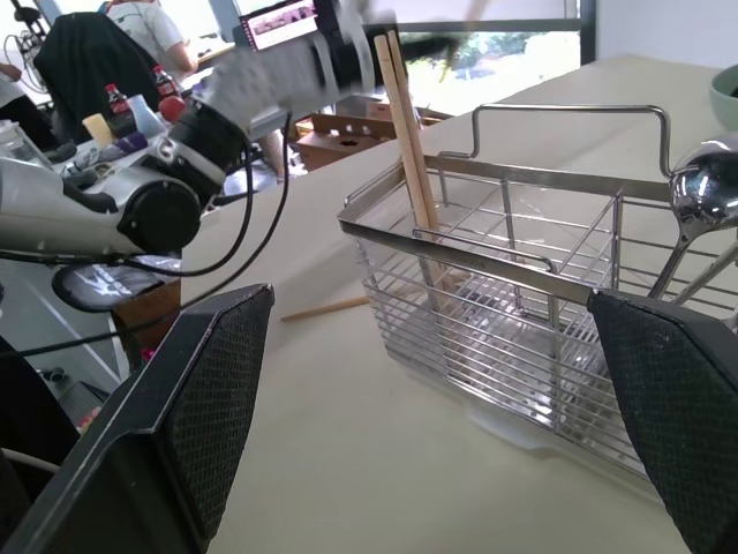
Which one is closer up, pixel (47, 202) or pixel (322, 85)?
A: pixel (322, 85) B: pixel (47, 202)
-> B
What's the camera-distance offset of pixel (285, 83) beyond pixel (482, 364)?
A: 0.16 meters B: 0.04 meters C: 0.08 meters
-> C
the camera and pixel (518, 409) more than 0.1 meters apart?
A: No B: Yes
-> B
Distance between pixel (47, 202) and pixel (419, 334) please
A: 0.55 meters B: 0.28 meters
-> B
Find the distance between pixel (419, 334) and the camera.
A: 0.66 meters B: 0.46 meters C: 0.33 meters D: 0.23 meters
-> C
